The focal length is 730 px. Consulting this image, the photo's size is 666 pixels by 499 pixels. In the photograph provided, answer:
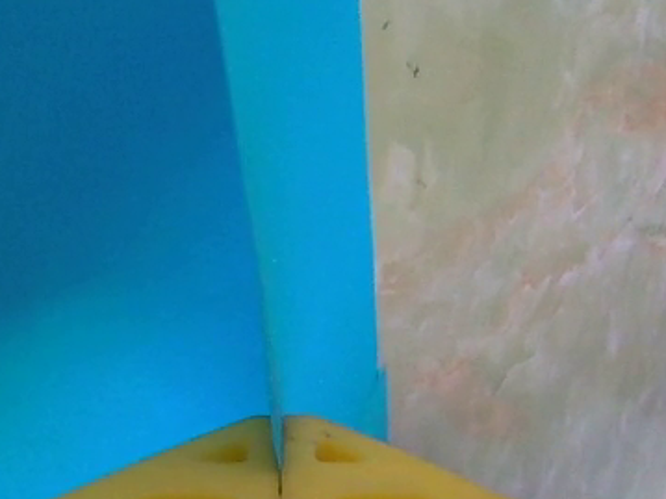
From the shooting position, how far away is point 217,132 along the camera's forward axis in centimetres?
10.8

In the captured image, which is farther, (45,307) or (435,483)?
(45,307)

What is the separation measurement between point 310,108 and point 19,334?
64 millimetres

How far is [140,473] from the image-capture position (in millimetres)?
76

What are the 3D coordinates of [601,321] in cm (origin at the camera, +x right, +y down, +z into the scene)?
(11.2, 3.0, 31.9)

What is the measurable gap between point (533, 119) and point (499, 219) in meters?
0.03

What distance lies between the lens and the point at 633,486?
16.66 inches

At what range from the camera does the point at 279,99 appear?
0.12 metres

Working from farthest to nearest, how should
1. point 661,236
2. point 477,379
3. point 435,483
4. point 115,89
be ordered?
point 661,236
point 477,379
point 115,89
point 435,483

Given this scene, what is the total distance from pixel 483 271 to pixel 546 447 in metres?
0.11

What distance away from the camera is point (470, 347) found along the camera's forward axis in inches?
8.99

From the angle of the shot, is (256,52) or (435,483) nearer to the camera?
(435,483)

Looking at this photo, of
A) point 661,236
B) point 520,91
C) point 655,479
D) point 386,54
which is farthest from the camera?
point 655,479

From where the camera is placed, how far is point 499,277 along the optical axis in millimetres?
234

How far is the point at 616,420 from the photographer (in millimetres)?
367

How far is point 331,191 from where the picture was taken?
0.489 ft

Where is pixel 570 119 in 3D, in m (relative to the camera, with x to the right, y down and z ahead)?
(0.079, -0.044, 0.249)

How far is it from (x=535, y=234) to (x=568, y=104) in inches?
1.75

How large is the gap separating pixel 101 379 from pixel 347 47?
0.08m

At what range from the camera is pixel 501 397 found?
25.6cm

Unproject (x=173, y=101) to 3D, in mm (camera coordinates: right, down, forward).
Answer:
(-23, -21, 103)

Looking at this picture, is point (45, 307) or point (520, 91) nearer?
point (45, 307)

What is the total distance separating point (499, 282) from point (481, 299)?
12 millimetres
